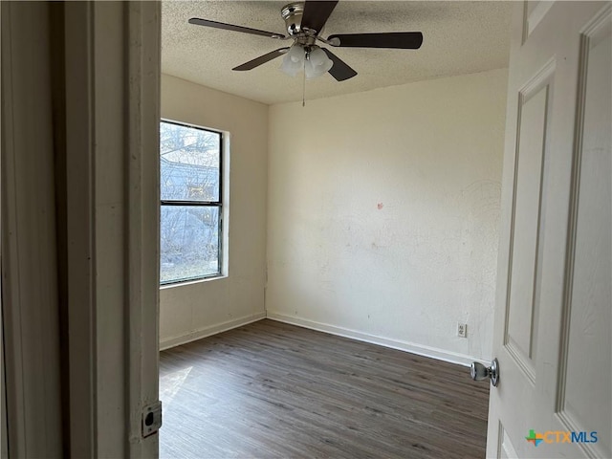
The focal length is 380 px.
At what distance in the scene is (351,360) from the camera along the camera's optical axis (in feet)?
11.2

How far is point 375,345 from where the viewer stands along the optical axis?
3805 millimetres

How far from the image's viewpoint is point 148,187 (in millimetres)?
688

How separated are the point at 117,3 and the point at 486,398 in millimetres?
3128

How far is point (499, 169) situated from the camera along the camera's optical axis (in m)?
3.13

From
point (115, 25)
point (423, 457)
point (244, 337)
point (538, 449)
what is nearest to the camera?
point (115, 25)

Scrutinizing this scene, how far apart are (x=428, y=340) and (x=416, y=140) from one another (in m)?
1.87

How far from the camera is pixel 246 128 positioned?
4.26 metres

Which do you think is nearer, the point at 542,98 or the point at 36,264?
the point at 36,264

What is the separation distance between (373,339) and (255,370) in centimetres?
131

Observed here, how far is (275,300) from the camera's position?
4.61 metres

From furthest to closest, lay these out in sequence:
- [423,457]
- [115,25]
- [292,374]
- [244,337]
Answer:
[244,337] > [292,374] > [423,457] > [115,25]

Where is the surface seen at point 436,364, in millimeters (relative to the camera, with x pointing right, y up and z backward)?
(1146, -1188, -3377)

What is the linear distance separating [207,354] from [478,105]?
319cm

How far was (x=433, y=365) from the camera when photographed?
3355 mm

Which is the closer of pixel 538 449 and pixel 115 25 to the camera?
pixel 115 25

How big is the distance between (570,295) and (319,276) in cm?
359

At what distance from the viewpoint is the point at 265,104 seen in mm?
4453

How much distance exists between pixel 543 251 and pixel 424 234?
9.21 feet

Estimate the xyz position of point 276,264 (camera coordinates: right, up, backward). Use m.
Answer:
(-0.35, -0.42, -4.58)

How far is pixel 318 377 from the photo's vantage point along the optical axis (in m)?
3.06

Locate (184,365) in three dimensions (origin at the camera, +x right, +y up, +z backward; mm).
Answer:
(-1021, -1141, -3223)

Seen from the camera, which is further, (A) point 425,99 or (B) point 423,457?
(A) point 425,99
